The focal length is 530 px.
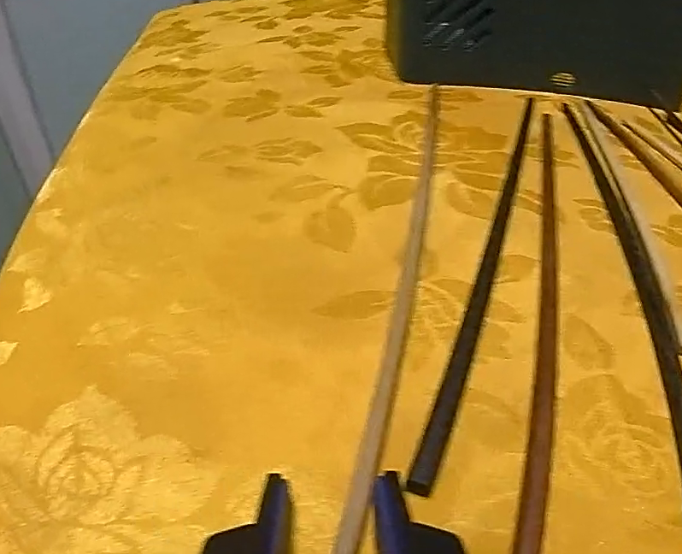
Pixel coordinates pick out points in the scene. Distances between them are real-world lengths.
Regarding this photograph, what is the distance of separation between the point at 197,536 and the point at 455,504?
6.6 centimetres

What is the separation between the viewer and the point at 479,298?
172mm

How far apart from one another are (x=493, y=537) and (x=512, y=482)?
1.7cm

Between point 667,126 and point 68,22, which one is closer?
point 667,126

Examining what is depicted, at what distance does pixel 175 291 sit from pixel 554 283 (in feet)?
0.439

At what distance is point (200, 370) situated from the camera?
0.153 m

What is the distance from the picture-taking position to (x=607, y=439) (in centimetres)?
13.4

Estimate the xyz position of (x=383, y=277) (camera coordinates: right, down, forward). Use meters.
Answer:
(0.014, 0.000, 0.181)

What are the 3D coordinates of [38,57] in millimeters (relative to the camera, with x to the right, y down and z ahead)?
(-576, -454, 845)

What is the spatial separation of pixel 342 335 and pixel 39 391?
10.0 centimetres

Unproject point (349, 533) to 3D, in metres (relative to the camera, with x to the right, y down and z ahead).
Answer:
(0.002, 0.061, 0.117)

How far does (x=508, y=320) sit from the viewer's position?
0.548 ft

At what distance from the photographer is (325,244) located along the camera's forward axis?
0.636 ft

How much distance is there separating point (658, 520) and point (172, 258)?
184 millimetres

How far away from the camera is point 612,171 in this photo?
0.236 meters

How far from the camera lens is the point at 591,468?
127mm

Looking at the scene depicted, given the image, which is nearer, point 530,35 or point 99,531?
point 99,531

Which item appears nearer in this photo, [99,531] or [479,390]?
[99,531]

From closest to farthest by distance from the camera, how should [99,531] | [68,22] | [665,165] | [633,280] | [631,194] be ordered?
[99,531]
[633,280]
[631,194]
[665,165]
[68,22]

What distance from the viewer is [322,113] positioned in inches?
10.80

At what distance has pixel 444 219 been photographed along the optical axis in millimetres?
206

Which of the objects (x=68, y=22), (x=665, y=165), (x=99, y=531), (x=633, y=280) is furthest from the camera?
(x=68, y=22)

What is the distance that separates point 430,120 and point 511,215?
8.3cm
